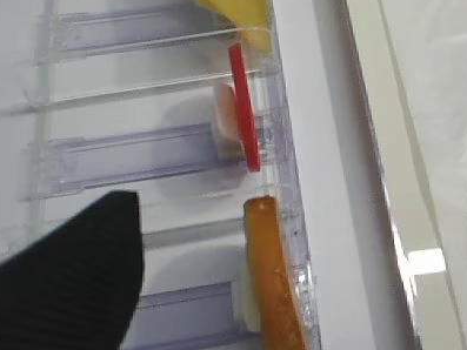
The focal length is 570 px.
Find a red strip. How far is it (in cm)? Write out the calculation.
Position in the image: (245, 115)
Endpoints: (234, 45), (253, 170)
Size in pixels = √((253 − 234)² + (170 − 45)²) = 126 px
Real size ≈ 8.2 cm
Distance = focal length × real size / size in pixels = 570 × 8.2 / 126 = 37.1 cm
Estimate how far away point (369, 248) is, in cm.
37.6
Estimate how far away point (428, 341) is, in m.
0.349
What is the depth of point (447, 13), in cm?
45.9
